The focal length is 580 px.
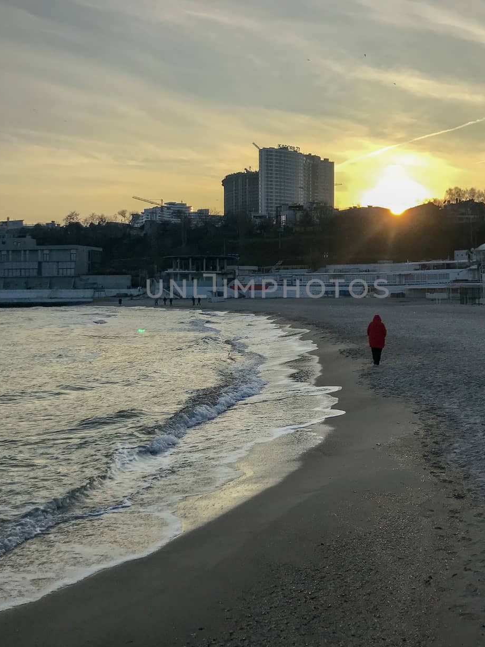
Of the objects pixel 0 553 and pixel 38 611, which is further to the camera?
pixel 0 553

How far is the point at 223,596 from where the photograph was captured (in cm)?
525

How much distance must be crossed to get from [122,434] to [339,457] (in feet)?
15.6

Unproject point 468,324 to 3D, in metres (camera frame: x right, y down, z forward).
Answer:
(12.97, 0.07, 32.86)

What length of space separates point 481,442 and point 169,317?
50090 millimetres

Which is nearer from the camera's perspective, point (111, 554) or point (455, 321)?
point (111, 554)

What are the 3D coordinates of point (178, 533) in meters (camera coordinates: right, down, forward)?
(-0.73, 2.41, 6.90)

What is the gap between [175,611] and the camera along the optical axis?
5.06 metres

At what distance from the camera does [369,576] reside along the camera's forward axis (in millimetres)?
5287

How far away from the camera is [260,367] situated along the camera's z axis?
21233 millimetres

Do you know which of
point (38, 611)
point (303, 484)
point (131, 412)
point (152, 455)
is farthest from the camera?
point (131, 412)

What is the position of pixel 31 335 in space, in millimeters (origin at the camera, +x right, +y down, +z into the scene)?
(-14516, 767, 40875)

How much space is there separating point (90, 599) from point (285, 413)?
26.9 feet

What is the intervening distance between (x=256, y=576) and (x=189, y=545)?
3.85 ft

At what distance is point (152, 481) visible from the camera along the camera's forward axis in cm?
913

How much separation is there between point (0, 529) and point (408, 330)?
26261mm

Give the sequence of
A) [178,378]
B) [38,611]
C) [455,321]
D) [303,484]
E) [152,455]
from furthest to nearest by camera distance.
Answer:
1. [455,321]
2. [178,378]
3. [152,455]
4. [303,484]
5. [38,611]

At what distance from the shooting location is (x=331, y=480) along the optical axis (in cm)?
821

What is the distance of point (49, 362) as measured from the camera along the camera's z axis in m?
25.0

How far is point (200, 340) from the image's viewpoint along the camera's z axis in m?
32.7

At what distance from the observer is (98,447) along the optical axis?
36.5 ft

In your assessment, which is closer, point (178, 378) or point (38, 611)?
point (38, 611)

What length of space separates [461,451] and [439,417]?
8.05 feet
